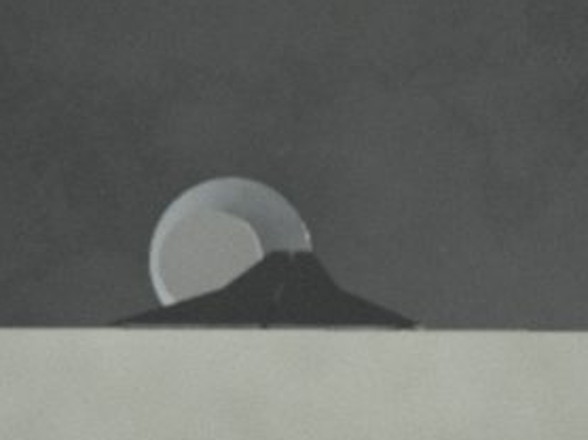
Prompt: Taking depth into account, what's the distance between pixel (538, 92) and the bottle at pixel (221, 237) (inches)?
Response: 9.6 inches

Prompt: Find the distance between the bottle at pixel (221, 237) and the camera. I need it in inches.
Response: 8.2 inches

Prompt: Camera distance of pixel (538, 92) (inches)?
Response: 14.6 inches

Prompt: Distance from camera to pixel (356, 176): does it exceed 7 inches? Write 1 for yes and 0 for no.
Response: 1

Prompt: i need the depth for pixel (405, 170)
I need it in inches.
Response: 14.7 inches

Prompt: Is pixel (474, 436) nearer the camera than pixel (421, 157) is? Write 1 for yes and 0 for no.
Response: 1

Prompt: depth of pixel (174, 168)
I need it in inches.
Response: 14.9 inches

